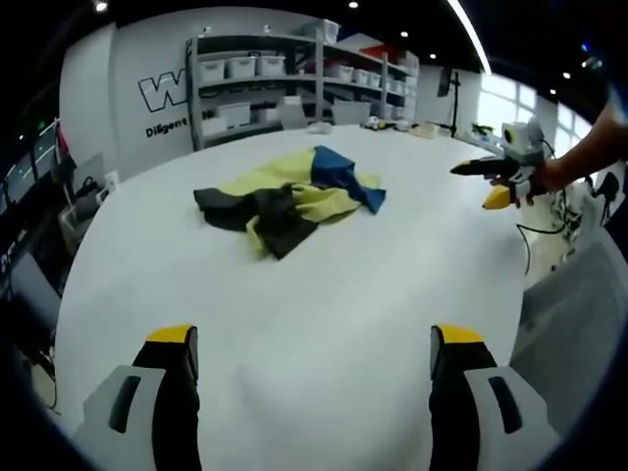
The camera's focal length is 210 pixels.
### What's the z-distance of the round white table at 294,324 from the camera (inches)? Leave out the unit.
6.9

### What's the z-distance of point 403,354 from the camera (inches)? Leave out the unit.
5.7

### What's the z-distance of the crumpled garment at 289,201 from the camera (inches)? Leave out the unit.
11.9

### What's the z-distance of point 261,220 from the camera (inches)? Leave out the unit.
9.8

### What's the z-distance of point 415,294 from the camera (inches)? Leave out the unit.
7.7

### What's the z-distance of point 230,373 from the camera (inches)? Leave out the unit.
5.1

